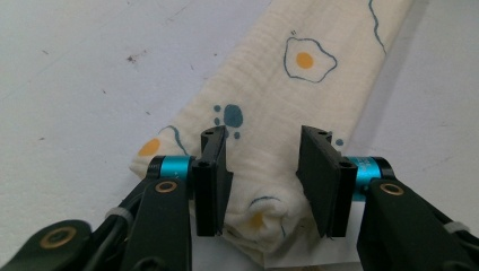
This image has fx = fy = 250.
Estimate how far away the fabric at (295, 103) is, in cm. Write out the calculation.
Actual size ≈ 7.5 cm
Edge pixels: (230, 56), (347, 141)
Size in the image = √((347 − 230)² + (141 − 56)²) = 145 px
Depth = focal length × actual size ÷ size in the image = 250 × 7.5 ÷ 145 = 12.9 cm
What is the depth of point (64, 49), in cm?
16.0
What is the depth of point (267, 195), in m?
0.087
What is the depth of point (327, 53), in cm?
14.3
